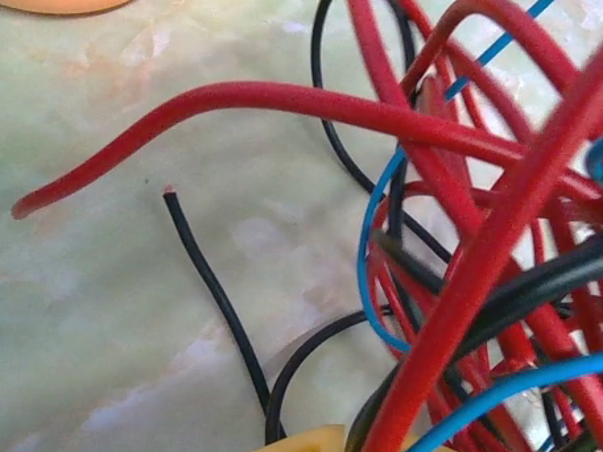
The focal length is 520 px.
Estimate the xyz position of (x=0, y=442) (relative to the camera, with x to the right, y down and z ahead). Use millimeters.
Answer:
(-67, 48, 118)

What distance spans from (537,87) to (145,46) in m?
0.150

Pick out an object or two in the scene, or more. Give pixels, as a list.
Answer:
- red strand [465, 287]

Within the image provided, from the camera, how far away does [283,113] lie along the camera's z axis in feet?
0.578

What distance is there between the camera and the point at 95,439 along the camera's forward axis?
0.121 metres

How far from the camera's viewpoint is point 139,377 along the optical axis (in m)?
0.129

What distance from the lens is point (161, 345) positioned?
0.439ft

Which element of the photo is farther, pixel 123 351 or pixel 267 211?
pixel 267 211

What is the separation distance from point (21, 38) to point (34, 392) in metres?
0.109

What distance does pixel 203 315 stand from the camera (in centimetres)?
13.9

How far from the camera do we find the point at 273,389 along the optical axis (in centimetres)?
13.3

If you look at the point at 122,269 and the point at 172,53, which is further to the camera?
the point at 172,53

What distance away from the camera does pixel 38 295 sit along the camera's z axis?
134mm

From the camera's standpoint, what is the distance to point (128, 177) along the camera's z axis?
155mm

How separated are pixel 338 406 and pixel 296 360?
1.7cm

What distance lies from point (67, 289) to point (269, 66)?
99mm

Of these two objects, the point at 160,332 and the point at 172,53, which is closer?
the point at 160,332

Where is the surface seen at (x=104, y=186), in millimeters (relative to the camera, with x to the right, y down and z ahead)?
(-55, -11, 152)
